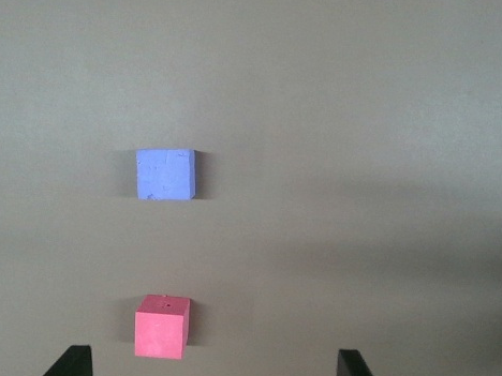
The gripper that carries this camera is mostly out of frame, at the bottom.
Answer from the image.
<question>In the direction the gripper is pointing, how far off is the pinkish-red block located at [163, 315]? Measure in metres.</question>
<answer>around 0.344 metres</answer>
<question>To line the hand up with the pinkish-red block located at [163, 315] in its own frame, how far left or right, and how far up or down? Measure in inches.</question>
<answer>3.4 inches to the left and 3.6 inches down</answer>
